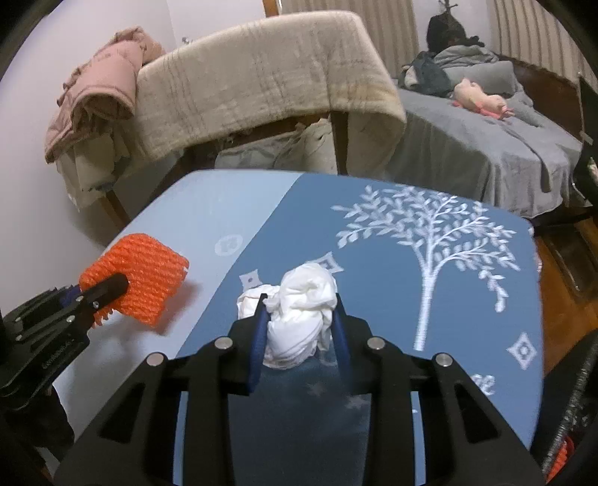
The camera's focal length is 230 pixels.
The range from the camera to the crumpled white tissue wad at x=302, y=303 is 11 centimeters.
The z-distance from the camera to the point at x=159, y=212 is 33 centimeters.
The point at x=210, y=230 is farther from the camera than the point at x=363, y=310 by 10 centimeters.
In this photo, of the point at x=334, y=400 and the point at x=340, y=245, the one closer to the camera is the point at x=334, y=400.
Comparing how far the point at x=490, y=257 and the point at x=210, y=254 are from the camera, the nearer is the point at x=490, y=257.
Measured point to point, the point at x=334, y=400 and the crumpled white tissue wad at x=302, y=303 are 7 centimeters apart.
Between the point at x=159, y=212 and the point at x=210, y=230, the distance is 15 centimeters.
